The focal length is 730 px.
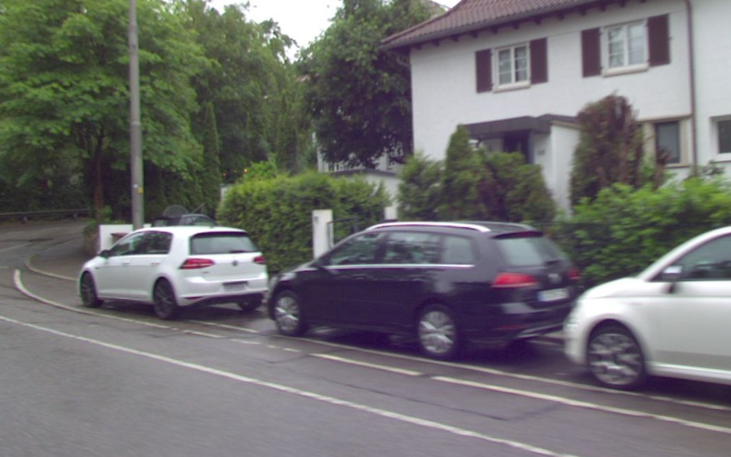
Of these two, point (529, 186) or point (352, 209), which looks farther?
point (352, 209)

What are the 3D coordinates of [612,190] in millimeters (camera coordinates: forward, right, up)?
(12748, 4476, 662)

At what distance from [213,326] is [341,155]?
20.1 m

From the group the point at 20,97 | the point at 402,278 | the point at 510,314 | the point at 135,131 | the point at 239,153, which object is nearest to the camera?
the point at 510,314

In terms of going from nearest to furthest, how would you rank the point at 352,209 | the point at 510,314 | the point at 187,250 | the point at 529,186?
the point at 510,314
the point at 187,250
the point at 529,186
the point at 352,209

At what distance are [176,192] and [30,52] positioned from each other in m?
6.80

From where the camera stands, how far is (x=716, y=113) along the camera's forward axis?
17541 millimetres

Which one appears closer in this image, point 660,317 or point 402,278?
point 660,317

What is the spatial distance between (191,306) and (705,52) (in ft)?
45.9

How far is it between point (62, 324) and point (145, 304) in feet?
4.39

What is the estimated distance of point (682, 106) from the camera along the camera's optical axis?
59.9 feet

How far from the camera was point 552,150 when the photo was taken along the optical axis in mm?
18962

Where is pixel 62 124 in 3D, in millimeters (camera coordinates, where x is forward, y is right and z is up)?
(23907, -9536, 3242)

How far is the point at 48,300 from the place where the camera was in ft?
53.9

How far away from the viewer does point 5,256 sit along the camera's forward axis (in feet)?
101

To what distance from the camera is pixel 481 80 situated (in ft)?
73.4

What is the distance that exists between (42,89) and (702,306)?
23.9 m

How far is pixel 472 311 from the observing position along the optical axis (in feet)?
25.0

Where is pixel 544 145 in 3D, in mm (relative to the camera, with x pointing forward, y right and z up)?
(19015, 4815, 2139)

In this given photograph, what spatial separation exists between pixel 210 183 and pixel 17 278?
8.95 metres

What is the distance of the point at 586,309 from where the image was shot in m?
6.58

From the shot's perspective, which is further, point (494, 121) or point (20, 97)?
point (20, 97)

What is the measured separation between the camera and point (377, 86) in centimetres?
2800
